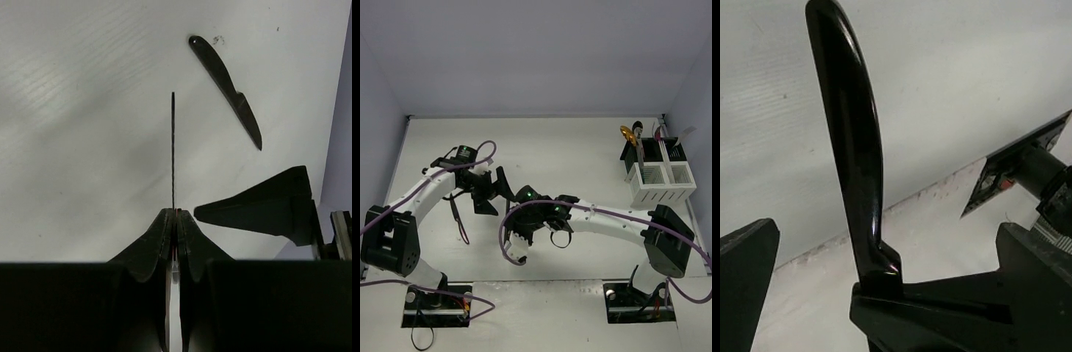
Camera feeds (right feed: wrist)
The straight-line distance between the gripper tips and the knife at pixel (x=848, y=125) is 2.0 inches.
